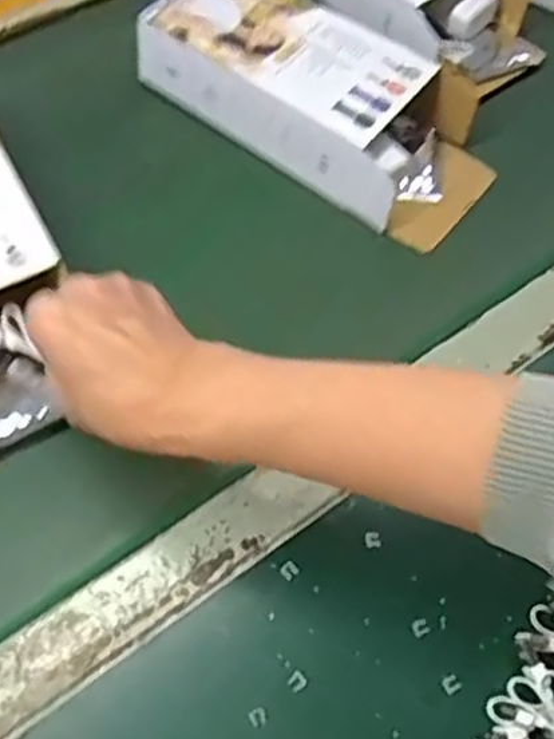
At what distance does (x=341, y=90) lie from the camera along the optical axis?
56.3 cm

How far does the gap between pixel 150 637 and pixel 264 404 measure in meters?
0.144

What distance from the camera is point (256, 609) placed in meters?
0.425

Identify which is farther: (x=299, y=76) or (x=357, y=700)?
(x=299, y=76)

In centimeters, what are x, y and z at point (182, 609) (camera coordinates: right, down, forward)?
(-4.8, 12.3, 42.9)

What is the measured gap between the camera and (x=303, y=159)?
0.572m

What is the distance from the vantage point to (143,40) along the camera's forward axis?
595mm

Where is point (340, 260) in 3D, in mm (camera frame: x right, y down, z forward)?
(48, -81, 630)

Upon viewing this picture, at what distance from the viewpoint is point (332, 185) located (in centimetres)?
56.6

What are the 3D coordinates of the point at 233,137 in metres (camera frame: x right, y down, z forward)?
(-0.031, -0.166, 0.605)

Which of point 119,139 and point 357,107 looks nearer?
point 357,107

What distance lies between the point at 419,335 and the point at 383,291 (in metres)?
0.045

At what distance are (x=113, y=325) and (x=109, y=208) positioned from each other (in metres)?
0.275

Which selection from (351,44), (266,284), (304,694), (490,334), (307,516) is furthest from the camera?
(266,284)

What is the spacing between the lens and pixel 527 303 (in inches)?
20.97

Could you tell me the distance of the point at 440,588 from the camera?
0.434 m

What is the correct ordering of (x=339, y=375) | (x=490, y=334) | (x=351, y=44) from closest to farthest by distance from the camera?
(x=339, y=375) < (x=490, y=334) < (x=351, y=44)

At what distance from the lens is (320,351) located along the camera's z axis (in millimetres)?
659

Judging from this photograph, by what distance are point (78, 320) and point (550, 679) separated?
28.0 cm

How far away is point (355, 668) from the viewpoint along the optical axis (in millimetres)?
414

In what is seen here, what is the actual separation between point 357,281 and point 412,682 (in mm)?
315

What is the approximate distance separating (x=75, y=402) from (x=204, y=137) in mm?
290
